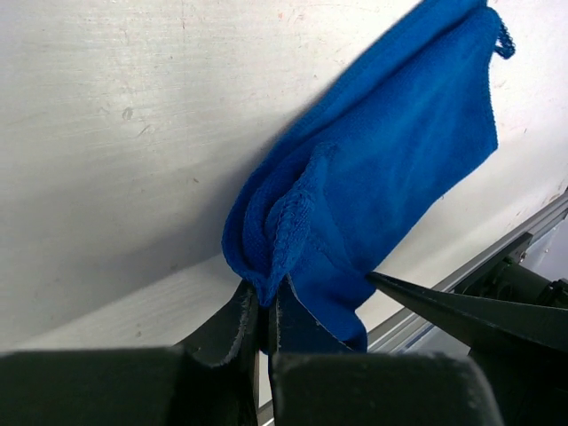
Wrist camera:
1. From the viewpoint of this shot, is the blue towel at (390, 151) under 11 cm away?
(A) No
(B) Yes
(A) No
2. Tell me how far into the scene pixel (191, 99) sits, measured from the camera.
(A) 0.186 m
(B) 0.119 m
(B) 0.119 m
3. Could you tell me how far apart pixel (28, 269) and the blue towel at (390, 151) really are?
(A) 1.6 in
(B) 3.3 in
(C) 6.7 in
(C) 6.7 in
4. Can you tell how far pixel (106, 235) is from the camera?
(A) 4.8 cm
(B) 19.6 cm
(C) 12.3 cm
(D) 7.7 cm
(C) 12.3 cm
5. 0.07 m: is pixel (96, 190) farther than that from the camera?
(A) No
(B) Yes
(B) Yes
